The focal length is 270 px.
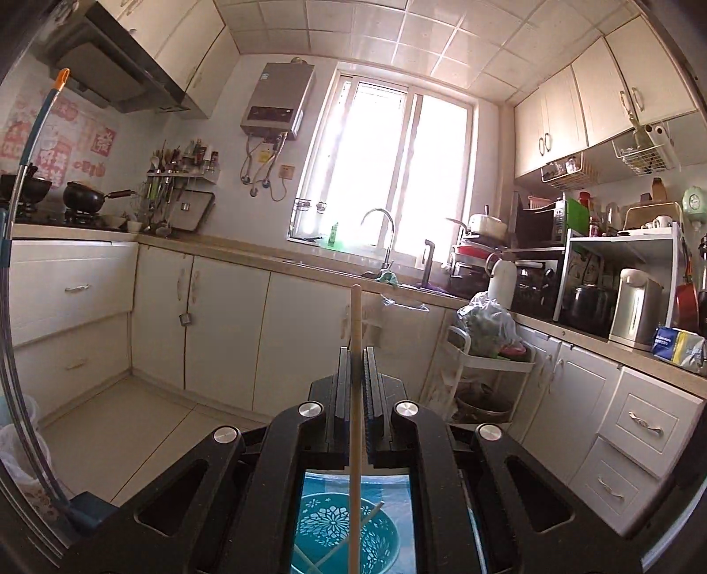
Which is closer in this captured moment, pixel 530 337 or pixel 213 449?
pixel 213 449

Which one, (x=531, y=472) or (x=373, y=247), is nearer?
(x=531, y=472)

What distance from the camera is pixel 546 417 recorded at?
0.732 metres

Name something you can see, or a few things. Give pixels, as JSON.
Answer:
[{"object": "sink", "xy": [340, 273]}, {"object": "cluttered counter", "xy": [587, 307]}, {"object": "teal cut-out basket", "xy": [341, 533]}, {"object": "wooden chopstick", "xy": [355, 336]}]

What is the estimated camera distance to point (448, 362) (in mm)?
1002

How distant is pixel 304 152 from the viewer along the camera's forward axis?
153.7 centimetres

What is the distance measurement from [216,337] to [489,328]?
3.589ft

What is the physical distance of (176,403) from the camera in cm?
105.1

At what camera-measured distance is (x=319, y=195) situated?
1.640m

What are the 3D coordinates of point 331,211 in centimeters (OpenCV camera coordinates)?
(-12.7, -47.1, 165.0)

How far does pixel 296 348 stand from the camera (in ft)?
3.570

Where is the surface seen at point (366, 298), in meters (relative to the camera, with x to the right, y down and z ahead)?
(0.061, 0.045, 1.068)

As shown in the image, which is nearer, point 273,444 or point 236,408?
point 273,444

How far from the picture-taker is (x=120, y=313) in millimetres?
933

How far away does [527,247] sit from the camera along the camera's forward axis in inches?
52.14

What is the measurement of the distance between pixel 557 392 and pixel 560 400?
3.4 centimetres

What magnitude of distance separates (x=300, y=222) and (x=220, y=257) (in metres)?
0.696

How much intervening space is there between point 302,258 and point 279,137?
76.9 cm
